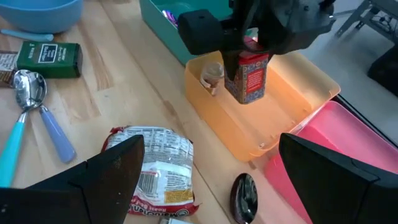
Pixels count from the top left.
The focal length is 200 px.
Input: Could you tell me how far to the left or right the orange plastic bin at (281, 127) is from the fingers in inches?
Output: 5.8 right
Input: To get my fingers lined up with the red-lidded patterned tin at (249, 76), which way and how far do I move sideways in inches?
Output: 2.4 right
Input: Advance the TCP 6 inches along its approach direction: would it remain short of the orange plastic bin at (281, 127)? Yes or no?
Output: yes
